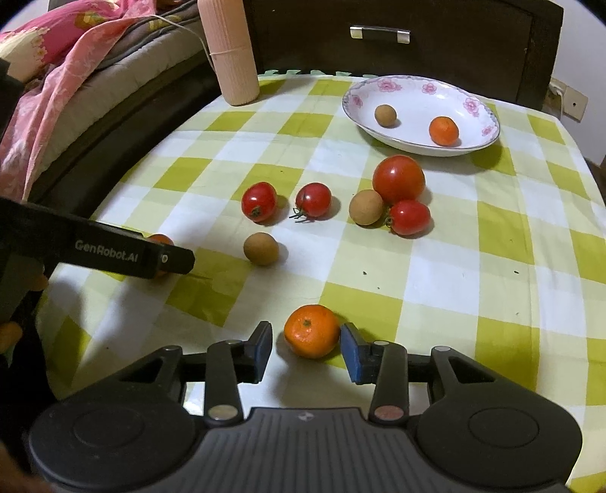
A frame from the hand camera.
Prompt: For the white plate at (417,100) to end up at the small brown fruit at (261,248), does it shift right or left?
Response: Left

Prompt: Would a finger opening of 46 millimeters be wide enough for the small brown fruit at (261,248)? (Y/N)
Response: Y

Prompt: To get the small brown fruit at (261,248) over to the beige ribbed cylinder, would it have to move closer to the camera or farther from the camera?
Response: Farther

